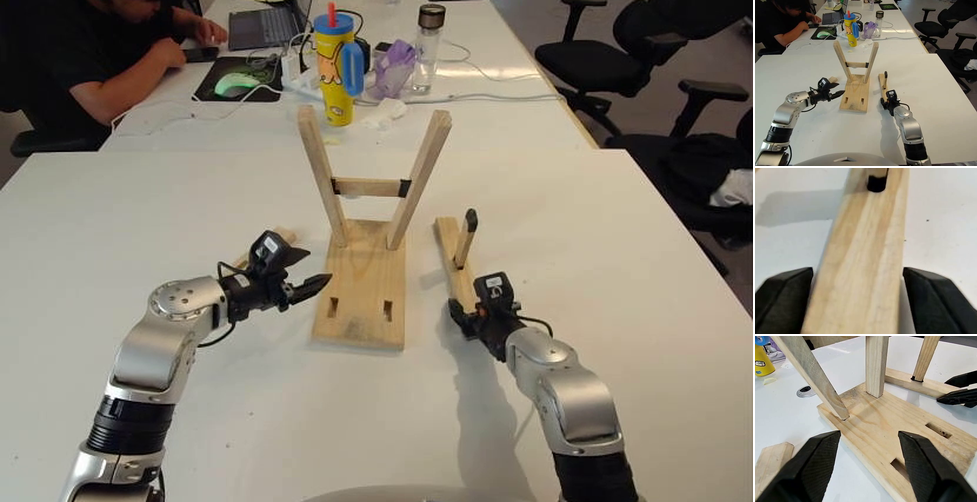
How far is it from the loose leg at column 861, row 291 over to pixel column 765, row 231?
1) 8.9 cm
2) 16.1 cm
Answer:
1
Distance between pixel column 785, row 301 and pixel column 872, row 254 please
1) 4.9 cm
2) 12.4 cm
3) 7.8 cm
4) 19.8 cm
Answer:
1
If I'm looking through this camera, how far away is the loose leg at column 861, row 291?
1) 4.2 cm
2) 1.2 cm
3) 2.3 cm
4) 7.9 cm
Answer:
4
